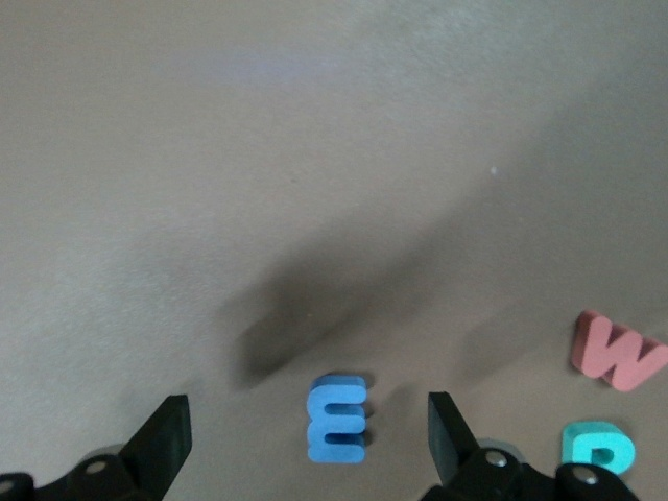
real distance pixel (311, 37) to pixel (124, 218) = 100 millimeters
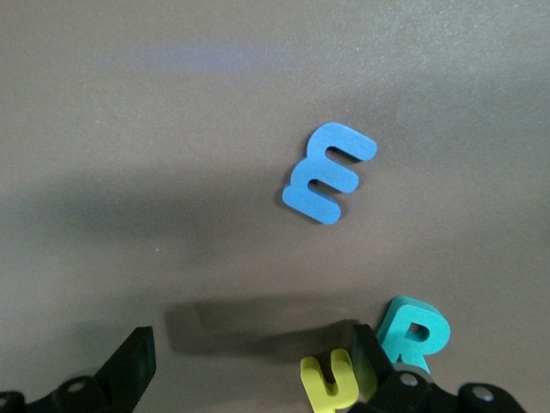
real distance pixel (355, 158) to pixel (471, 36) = 59 millimeters
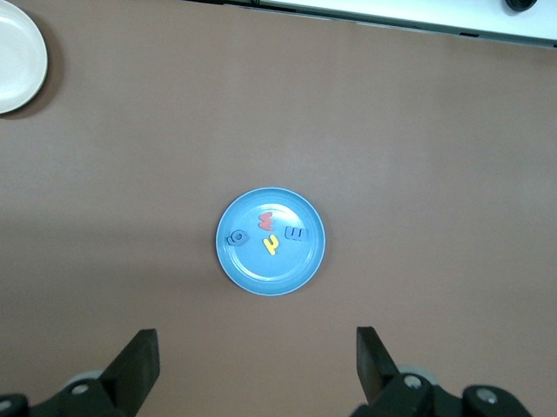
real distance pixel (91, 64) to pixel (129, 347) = 635 millimeters
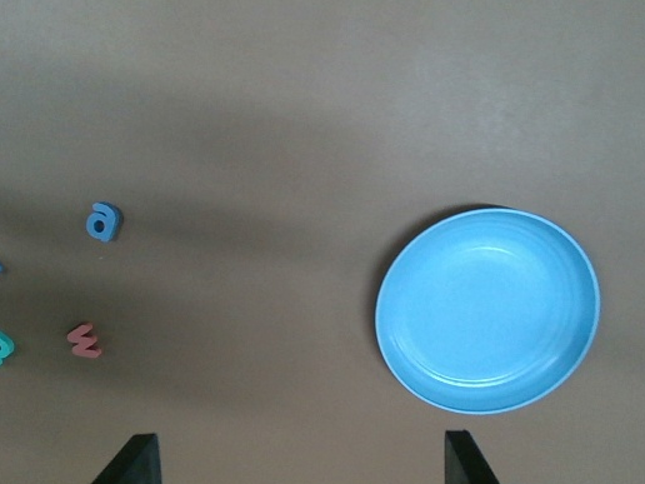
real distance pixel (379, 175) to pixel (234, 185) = 127 millimeters
